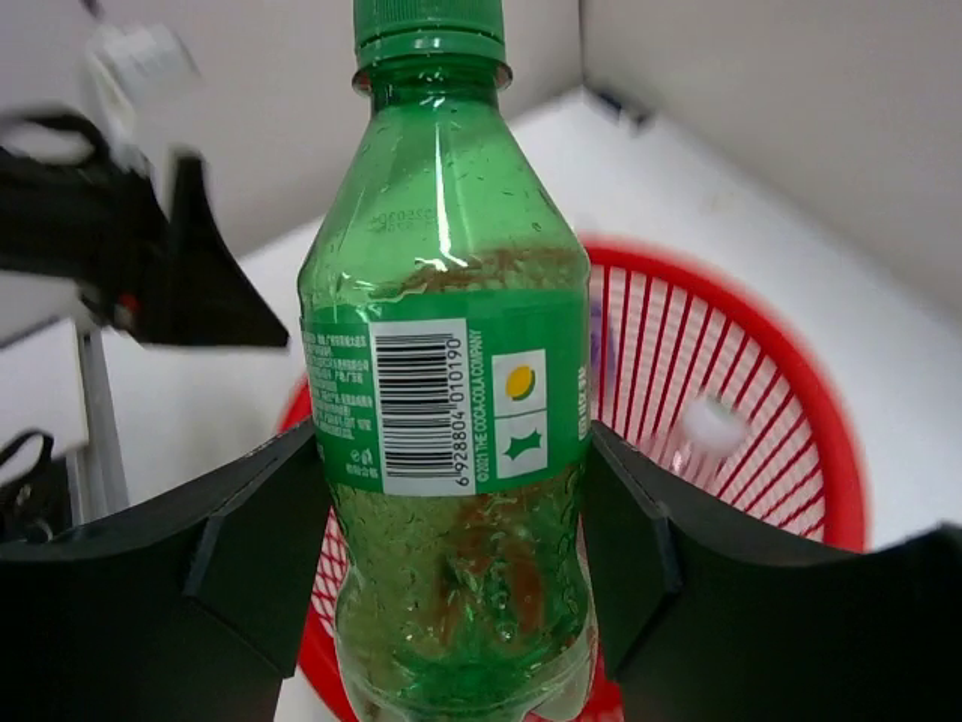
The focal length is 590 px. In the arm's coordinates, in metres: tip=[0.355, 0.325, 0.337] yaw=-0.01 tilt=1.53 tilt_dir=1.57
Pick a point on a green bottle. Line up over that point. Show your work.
Green bottle: at (439, 226)
Where the gripper would land: (456, 435)
Gap right in the image: about 0.010 m (measured parallel to the ground, though from here the point appears left of the landing spot)
Gap up in the image: about 0.007 m
Image right, in the arm's axes = (cos(yaw), sin(yaw)) = (cos(-0.01), sin(-0.01)) = (1.000, -0.010)
Image up, in the arm's axes = (-sin(yaw), cos(yaw)) = (0.010, 1.000)
Move = gap right * image right + gap up * image up = 0.010 * (1.000, -0.010) + 0.007 * (0.010, 1.000) = (0.010, 0.007) m
Goal = tip + move = (0.355, 0.325) + (0.010, 0.007) = (0.365, 0.332) m
Distance to move = sqrt(0.010^2 + 0.007^2) = 0.012 m
Lined up already (within 0.02 m)? 0.012 < 0.02, so yes
